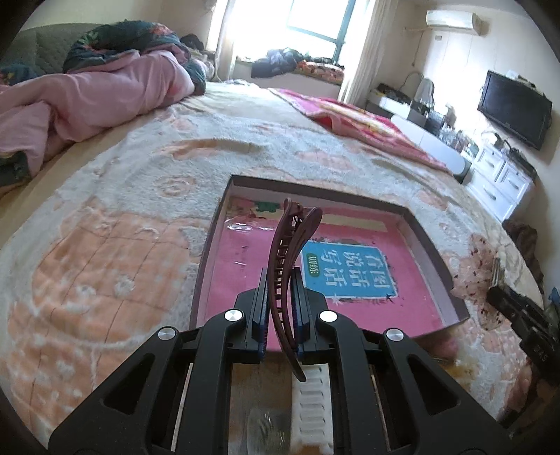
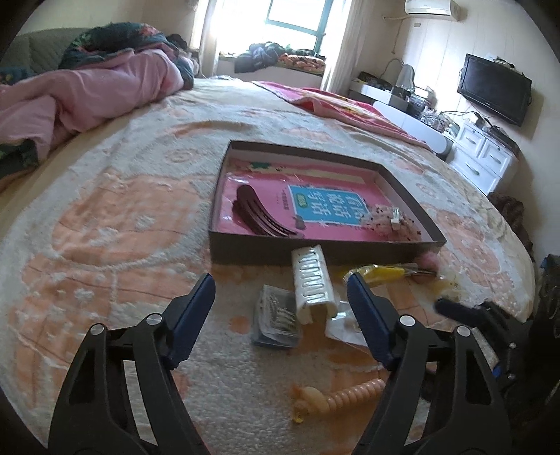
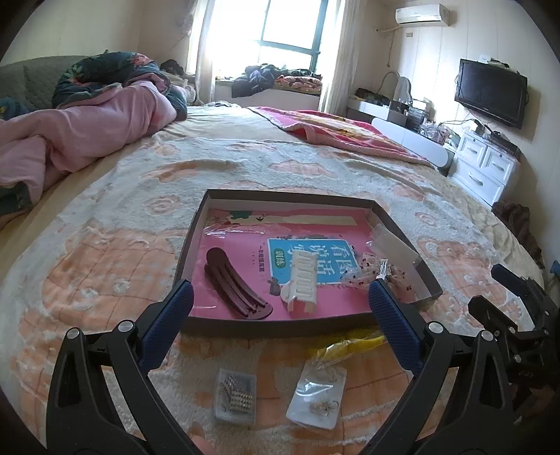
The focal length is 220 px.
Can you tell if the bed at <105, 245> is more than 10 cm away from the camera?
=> yes
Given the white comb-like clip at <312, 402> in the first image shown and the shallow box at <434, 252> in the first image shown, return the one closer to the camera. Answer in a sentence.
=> The white comb-like clip is the nearer one.
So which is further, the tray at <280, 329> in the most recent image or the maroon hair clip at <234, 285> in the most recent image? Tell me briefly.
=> The maroon hair clip, I'd say.
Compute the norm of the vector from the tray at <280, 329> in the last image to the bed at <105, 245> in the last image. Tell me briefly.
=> roughly 27.2 cm
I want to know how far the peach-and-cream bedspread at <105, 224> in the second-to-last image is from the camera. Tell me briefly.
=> About 19.6 cm from the camera.
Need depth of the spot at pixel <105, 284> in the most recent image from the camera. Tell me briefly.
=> About 19.1 cm.
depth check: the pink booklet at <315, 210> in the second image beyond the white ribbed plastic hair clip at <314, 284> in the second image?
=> yes
